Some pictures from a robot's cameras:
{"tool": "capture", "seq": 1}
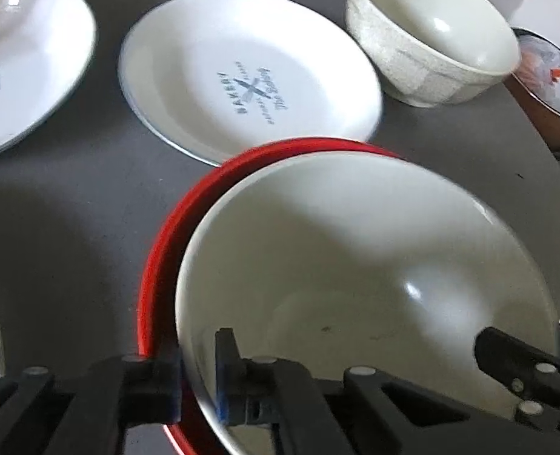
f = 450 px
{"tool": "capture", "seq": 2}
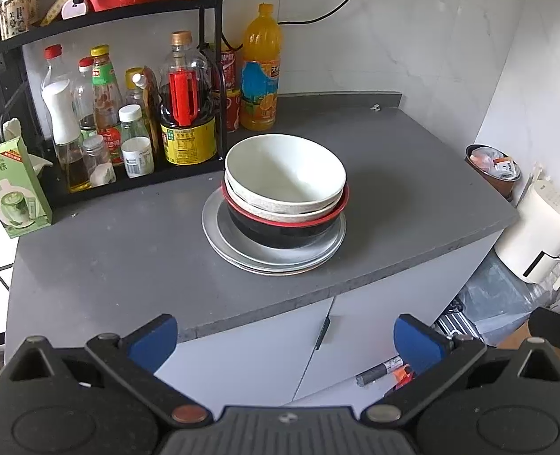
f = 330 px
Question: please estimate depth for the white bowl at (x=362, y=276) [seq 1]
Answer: 20.8 centimeters

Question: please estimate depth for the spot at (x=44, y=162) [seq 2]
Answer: 49.2 centimeters

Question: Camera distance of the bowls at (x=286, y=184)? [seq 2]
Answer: 48.0 centimeters

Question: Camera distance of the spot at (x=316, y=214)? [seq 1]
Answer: 18.5 centimeters

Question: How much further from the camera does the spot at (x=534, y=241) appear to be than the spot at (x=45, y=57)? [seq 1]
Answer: 4.4 centimeters

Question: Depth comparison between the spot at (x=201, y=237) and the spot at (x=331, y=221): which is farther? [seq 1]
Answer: the spot at (x=331, y=221)

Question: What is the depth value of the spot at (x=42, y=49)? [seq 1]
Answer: 27.7 centimeters

